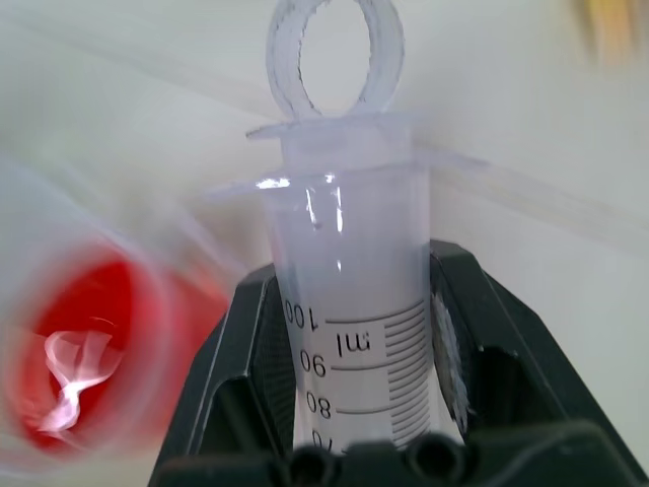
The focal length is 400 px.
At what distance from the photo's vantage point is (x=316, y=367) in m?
0.08

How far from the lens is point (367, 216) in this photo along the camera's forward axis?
74mm

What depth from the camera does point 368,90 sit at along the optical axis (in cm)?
7.7

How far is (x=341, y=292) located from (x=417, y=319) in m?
0.02

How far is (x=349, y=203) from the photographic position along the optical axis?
73 mm

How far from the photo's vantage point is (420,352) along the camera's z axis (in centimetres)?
8.4

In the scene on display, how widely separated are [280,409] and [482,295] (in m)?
0.04

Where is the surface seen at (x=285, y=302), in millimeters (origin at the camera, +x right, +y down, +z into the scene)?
(-7, 12, 83)

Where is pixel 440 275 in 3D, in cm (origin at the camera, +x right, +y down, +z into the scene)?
(2.3, 0.6, 7.7)

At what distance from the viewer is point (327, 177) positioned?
0.07 meters

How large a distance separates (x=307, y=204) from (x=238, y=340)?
0.089 feet

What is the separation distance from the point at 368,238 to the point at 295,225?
0.046 ft

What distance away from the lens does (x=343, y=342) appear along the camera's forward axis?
0.08 metres

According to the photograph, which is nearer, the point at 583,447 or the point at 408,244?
the point at 583,447

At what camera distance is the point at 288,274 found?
0.262 ft

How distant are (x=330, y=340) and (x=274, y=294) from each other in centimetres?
1.5

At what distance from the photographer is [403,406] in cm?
8.5

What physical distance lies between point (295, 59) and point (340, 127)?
1.7 centimetres

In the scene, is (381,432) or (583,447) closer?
(583,447)

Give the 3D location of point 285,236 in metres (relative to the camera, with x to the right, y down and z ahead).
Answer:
(-0.007, -0.001, 0.078)
